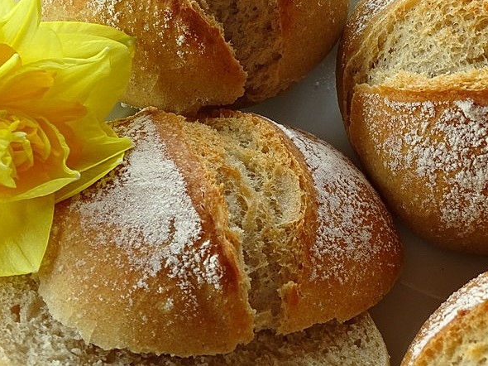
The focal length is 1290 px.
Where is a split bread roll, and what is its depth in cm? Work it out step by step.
Location: (217, 238)
Endpoints: (43, 263), (388, 216)
Size in the image = √((388 − 43)² + (263 − 216)²) = 348 px
Real size ≈ 8.7 cm
Distance = focal length × real size / size in the image = 1290 × 8.7 / 348 = 32.2 cm
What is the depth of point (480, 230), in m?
0.342
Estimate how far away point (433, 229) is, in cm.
35.1
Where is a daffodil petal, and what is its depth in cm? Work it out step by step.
Location: (79, 86)
Endpoints: (12, 105), (127, 73)
Size in the image = √((127 − 12)² + (105 − 73)²) = 119 px
Real size ≈ 3.0 cm
Distance = focal length × real size / size in the image = 1290 × 3.0 / 119 = 32.5 cm
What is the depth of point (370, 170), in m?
0.358
